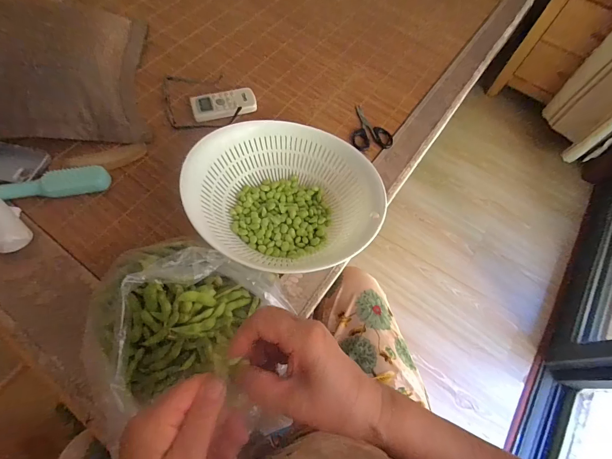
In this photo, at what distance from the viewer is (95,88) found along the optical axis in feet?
1.902

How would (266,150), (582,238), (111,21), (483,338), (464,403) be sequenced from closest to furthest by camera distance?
1. (266,150)
2. (111,21)
3. (464,403)
4. (483,338)
5. (582,238)

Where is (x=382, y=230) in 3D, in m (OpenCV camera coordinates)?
(0.264, 0.004, 1.103)

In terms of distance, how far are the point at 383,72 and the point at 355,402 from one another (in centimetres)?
70.0

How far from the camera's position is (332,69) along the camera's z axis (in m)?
0.725

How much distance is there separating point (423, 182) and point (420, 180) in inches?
0.51

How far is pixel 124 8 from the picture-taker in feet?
2.495

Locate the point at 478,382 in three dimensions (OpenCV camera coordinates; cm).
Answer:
(49.3, 43.6, 91.7)

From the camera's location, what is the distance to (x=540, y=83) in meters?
1.213

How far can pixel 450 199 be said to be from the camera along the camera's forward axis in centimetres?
116.4

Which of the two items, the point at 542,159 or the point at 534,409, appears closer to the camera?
the point at 534,409

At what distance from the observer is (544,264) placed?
1.077m

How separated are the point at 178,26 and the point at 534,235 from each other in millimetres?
1285

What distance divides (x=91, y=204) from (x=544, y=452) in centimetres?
119.2

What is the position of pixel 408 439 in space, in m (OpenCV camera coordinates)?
(0.079, 0.161, 0.247)

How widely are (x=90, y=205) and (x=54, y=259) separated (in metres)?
0.097

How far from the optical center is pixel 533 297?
102.9cm

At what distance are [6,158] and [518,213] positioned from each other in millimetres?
1479

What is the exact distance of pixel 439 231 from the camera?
1128 millimetres

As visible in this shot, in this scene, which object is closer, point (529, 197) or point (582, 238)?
point (582, 238)

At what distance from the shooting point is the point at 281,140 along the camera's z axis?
53.7 cm

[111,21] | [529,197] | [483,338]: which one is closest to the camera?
[111,21]

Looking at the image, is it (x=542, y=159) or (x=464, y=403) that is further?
(x=542, y=159)
